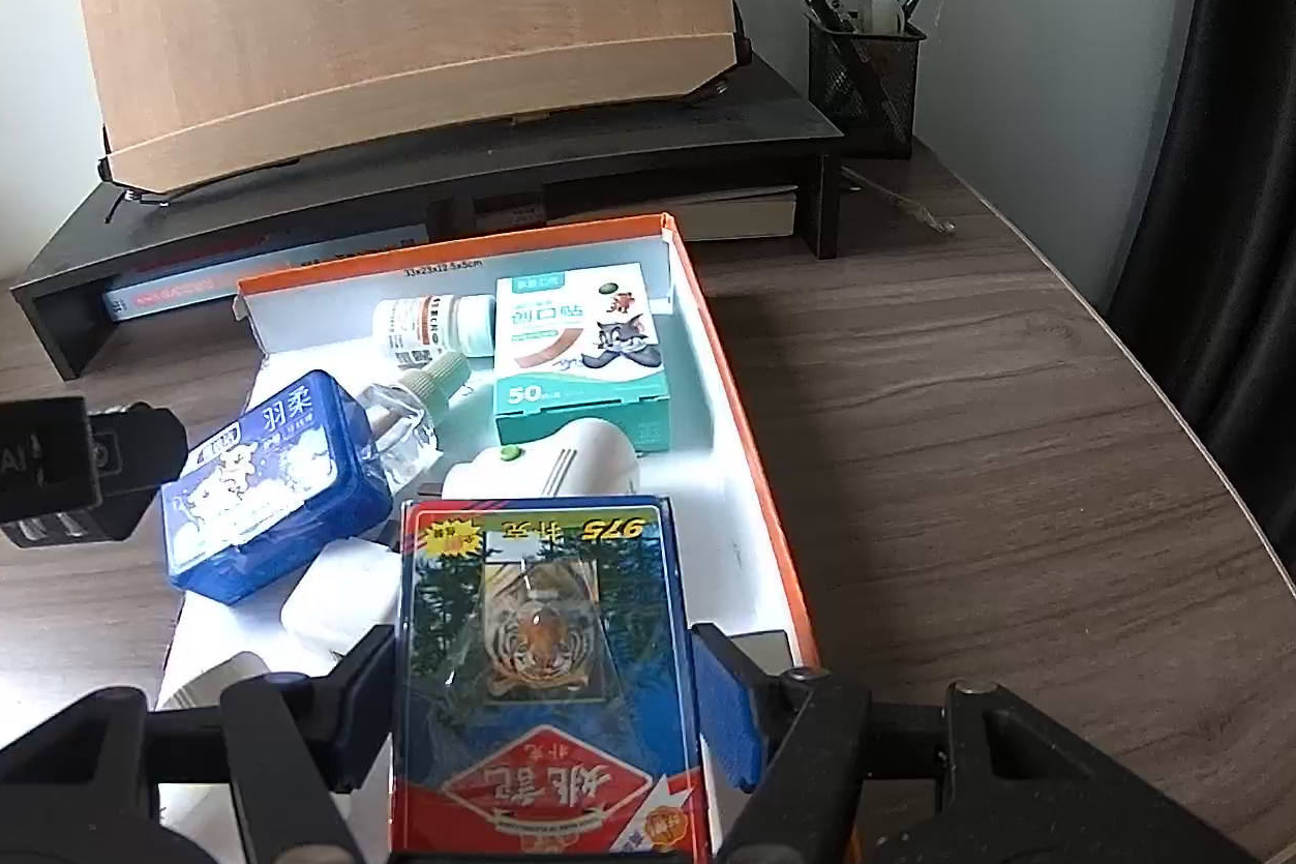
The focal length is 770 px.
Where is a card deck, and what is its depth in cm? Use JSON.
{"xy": [548, 663], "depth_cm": 12.9}
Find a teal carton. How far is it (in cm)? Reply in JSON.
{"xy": [582, 363], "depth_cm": 31.4}
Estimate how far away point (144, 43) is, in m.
0.374
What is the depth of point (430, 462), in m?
0.308
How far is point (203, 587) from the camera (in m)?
0.274
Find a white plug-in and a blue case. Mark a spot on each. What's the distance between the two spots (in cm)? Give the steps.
White plug-in: pixel (556, 462), depth ≈ 25.1 cm
Blue case: pixel (272, 487), depth ≈ 26.6 cm
Offset in the image plane ≈ 10.2 cm
Depth offset = 26.6 - 25.1 = 1.5 cm
Distance = sqrt(offset in the image plane^2 + depth offset^2) = sqrt(10.2^2 + 1.5^2) = 10.3 cm
